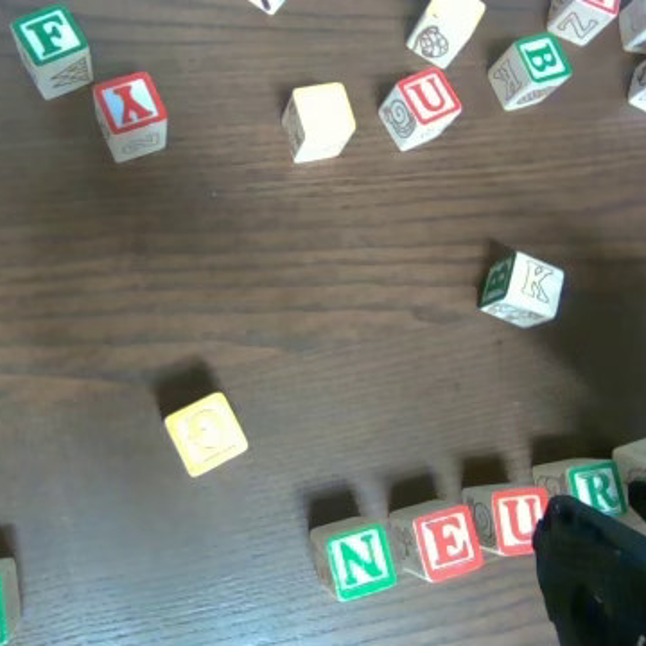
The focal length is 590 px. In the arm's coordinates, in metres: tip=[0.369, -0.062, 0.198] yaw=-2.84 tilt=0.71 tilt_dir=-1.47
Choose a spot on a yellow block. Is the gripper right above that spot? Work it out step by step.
Yellow block: at (203, 433)
Where the gripper would land: (173, 486)
Error right in the picture ≈ 0.011 m
Error up in the picture ≈ 0.025 m
Picture right, in the arm's axes = (cos(yaw), sin(yaw)) = (cos(-2.84), sin(-2.84)) = (-0.955, -0.297)
Picture up, in the arm's axes = (-sin(yaw), cos(yaw)) = (0.297, -0.955)
Move = error right * picture right + error up * picture up = 0.011 * (-0.955, -0.297) + 0.025 * (0.297, -0.955) = (-0.003, -0.027) m
Goal = tip + move = (0.369, -0.062) + (-0.003, -0.027) = (0.366, -0.089) m
Distance to move = sqrt((-0.003)^2 + (-0.027)^2) = 0.027 m
Lined up (within 0.02 m)? 0.027 >= 0.02, so no
